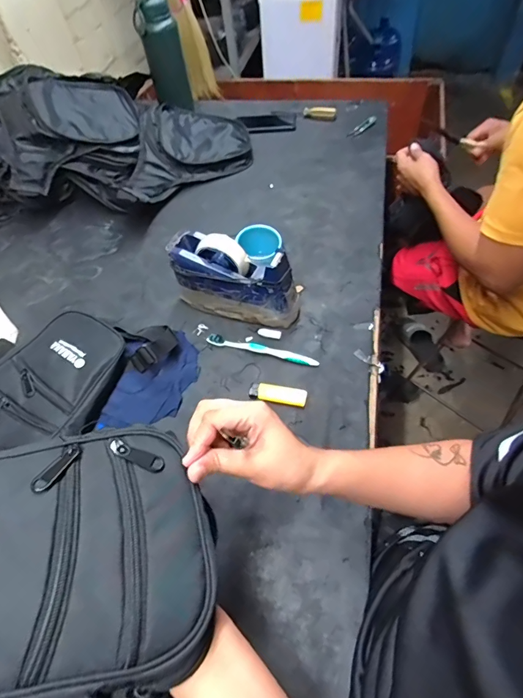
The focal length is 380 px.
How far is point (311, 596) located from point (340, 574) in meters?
0.04

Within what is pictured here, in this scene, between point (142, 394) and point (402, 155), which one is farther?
point (402, 155)

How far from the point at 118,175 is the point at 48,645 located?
851 millimetres

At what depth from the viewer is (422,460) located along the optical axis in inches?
14.41

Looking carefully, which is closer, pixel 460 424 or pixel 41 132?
pixel 41 132

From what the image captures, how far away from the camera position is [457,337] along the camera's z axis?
48.48 inches

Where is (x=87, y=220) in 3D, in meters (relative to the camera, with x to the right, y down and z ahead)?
(-0.383, -0.283, 0.846)

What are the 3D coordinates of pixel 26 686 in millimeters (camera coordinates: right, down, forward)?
(-129, 185, 210)

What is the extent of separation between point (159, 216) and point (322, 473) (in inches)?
28.11

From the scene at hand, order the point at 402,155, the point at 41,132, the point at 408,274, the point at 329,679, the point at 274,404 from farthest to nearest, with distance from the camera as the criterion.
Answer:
1. the point at 408,274
2. the point at 402,155
3. the point at 41,132
4. the point at 274,404
5. the point at 329,679

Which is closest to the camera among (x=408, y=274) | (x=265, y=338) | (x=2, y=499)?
(x=2, y=499)

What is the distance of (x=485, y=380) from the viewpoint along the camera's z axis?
147.8 cm

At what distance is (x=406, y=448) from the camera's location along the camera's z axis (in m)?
0.38

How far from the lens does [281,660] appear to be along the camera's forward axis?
1.232 feet

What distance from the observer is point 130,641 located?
0.23 metres

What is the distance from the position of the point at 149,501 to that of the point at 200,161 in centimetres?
81.2

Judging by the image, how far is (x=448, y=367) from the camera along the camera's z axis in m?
1.53

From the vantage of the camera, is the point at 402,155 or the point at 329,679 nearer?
the point at 329,679

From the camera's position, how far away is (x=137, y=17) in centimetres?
83.6

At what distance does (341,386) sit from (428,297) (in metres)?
0.52

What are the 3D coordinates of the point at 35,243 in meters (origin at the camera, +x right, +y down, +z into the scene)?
(-0.480, -0.224, 0.818)

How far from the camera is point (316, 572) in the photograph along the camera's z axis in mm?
418

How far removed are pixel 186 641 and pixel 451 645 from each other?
0.538ft
